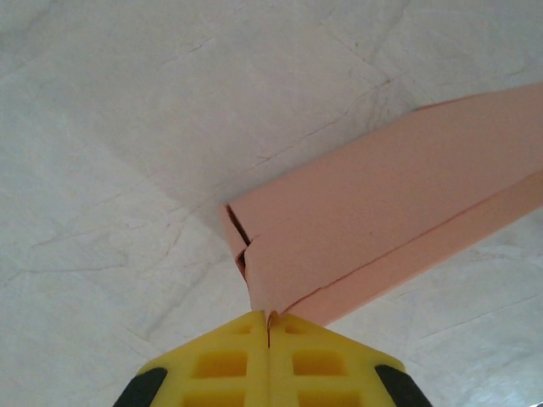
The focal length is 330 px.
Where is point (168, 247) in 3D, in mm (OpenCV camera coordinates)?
(-63, 27, 213)

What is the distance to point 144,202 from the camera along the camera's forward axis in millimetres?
208

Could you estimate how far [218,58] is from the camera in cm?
20.5

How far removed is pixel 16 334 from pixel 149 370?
203 mm

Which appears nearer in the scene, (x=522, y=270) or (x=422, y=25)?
(x=422, y=25)

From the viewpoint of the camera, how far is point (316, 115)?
0.22 meters

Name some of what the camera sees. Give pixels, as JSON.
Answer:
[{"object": "paper box", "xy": [373, 213]}]

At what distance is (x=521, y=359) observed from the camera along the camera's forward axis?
259mm

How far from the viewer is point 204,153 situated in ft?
0.69

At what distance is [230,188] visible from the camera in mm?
215

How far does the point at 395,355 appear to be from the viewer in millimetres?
244

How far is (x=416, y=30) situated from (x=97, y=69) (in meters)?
0.20

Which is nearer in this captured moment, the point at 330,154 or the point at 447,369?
the point at 330,154

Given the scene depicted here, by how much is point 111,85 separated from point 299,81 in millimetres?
115

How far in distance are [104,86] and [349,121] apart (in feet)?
0.51

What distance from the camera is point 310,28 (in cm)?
21.0

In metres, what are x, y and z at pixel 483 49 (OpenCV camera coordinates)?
(0.150, -0.107, 0.228)

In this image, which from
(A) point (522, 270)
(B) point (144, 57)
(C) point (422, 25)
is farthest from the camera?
(A) point (522, 270)
